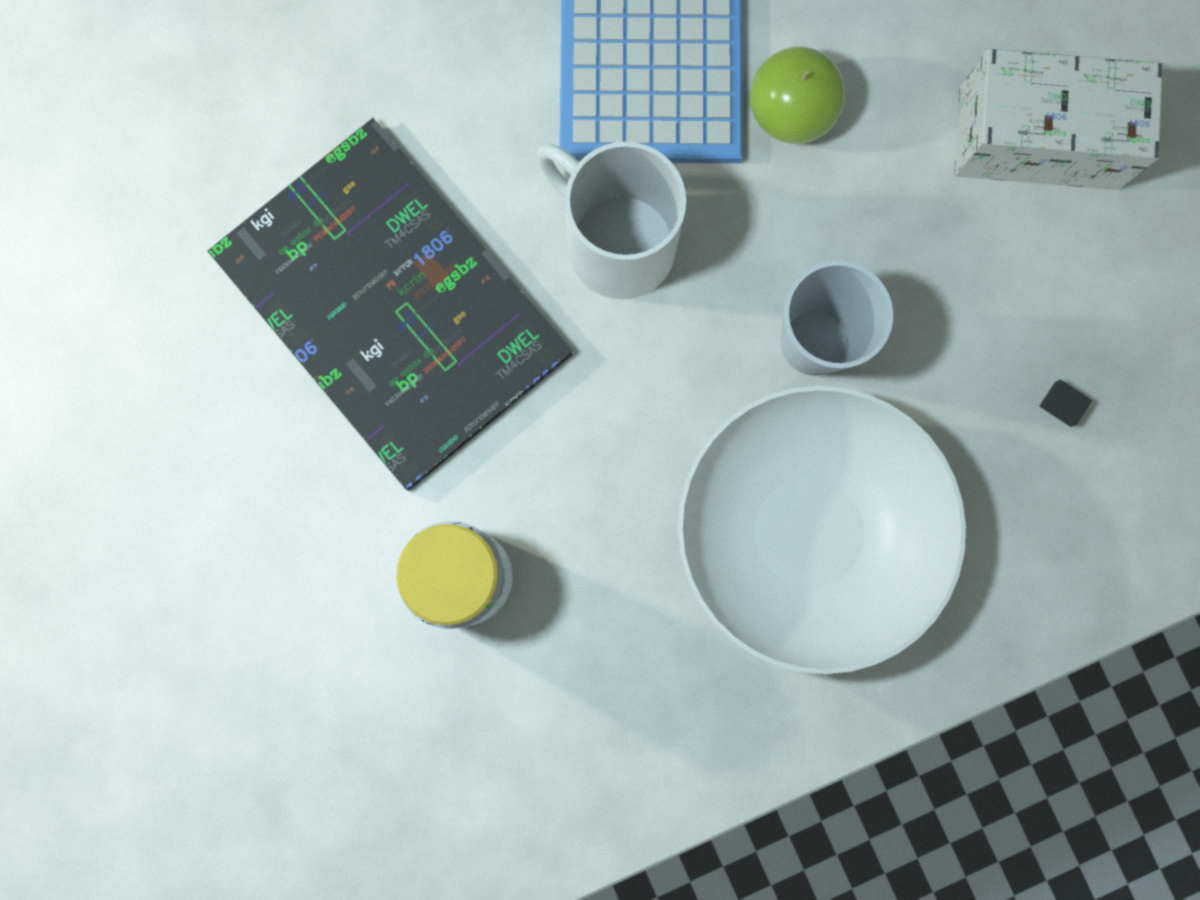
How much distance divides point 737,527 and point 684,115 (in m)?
0.293

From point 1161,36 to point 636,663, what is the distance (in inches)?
23.28

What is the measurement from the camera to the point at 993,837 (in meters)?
1.820

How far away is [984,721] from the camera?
183.8 cm

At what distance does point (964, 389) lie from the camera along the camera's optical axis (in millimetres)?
936

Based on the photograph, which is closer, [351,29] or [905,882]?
[351,29]

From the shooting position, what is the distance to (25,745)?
90.7 centimetres

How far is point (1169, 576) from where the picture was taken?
36.28 inches

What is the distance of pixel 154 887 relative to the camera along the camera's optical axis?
0.897 meters

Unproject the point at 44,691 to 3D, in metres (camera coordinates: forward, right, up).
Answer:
(0.911, -0.381, -0.166)

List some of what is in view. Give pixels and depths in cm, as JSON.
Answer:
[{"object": "book", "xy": [390, 303], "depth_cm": 92.4}, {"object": "cup", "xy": [835, 318], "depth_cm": 93.7}]

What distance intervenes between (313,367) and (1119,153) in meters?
0.562

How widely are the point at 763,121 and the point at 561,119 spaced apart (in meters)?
0.143

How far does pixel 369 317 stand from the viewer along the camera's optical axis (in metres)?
0.923

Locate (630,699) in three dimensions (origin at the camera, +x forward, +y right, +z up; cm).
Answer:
(91.1, 2.1, -17.1)

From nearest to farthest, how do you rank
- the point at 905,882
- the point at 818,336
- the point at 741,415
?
the point at 741,415 < the point at 818,336 < the point at 905,882

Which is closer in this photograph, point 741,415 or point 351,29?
point 741,415

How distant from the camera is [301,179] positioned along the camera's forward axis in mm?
934
